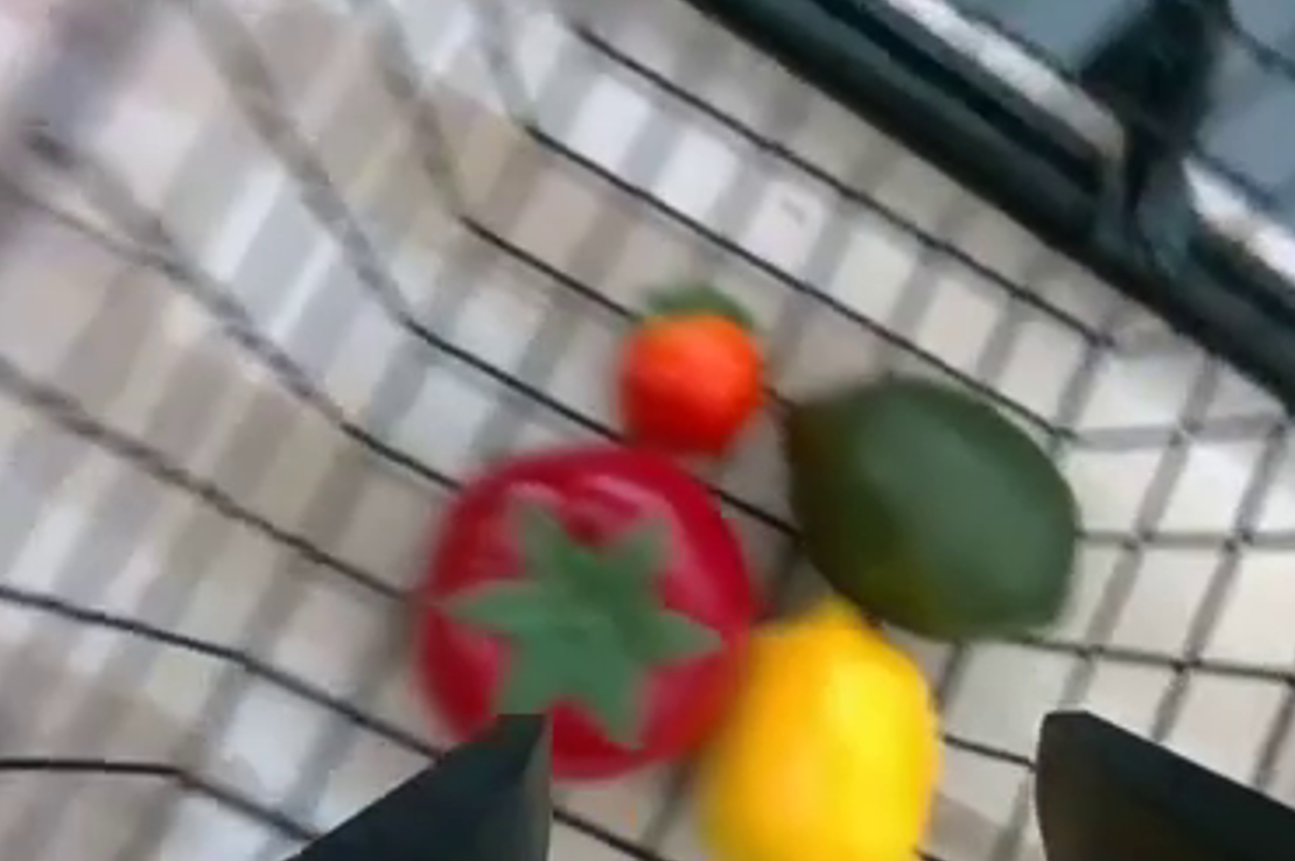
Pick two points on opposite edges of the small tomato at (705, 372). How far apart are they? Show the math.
True span ≈ 3.2 cm
Opposite edges: (621, 372), (764, 372)
Span in the image = 764 − 621 = 143 px
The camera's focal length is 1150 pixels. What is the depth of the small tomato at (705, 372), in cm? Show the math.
Distance from the camera = focal length × true span ÷ span in the image = 1150 × 3.2 ÷ 143 = 25.7 cm
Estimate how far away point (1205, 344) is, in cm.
30.6
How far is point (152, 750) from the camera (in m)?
0.250
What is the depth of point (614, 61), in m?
0.284
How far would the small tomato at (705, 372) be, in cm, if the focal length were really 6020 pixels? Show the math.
Distance from the camera = focal length × true span ÷ span in the image = 6020 × 3.2 ÷ 143 = 134.7 cm
